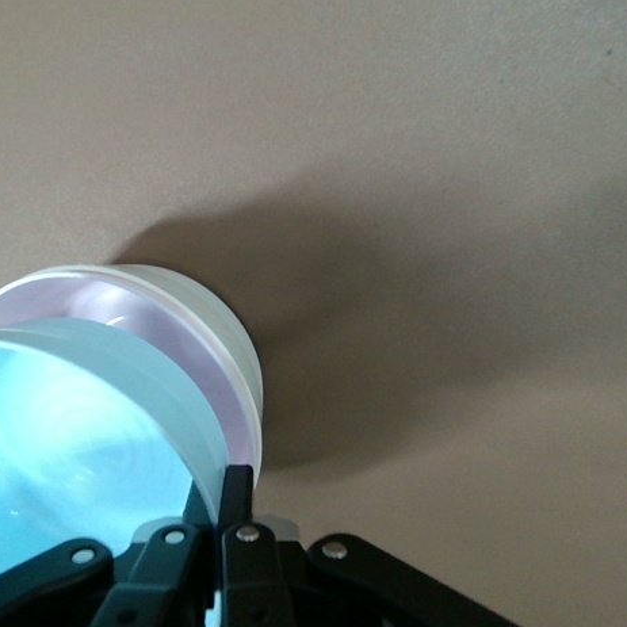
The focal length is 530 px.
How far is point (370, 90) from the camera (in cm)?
17.0
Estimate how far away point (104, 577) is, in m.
0.108
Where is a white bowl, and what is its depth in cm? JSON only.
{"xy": [214, 333], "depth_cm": 18.8}
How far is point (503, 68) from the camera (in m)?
0.158
